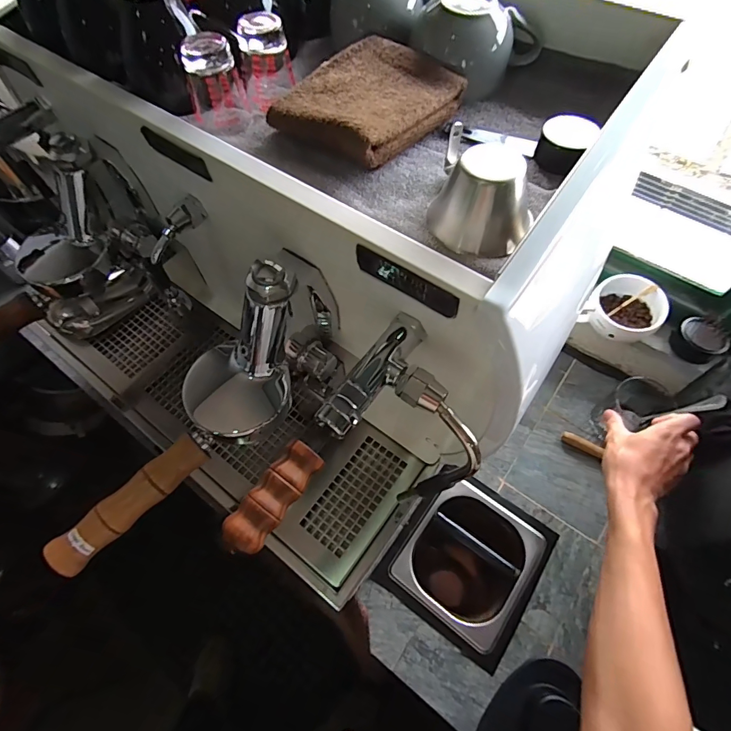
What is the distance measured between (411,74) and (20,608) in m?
1.66

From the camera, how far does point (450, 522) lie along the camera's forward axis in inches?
24.50

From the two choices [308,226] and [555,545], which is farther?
[555,545]

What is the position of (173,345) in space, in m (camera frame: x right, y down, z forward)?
(-0.274, -0.029, 0.593)

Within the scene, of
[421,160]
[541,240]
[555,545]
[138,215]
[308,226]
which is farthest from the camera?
[555,545]

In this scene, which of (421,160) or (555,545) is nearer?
(421,160)

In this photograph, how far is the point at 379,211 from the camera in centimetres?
30.7

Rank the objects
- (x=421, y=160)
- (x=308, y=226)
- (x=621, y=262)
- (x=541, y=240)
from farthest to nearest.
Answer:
1. (x=621, y=262)
2. (x=421, y=160)
3. (x=308, y=226)
4. (x=541, y=240)

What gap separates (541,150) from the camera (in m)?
0.33

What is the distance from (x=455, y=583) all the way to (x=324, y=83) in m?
0.65

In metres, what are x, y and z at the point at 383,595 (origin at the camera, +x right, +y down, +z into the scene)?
(0.024, 0.314, 0.569)

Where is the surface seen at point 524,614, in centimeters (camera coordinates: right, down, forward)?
(21.3, 33.3, 55.7)

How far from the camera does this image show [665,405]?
0.62 m

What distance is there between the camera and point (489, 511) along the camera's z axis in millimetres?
626

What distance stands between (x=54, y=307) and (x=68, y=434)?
2.996ft

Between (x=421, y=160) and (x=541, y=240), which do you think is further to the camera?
(x=421, y=160)

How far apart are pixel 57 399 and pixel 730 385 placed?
60.44 inches

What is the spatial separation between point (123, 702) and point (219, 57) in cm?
162.3

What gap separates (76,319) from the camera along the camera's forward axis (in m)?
0.60

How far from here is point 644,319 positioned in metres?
0.65

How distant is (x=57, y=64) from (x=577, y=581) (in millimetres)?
835

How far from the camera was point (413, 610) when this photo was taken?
562 millimetres

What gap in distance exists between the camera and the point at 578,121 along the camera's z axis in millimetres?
324
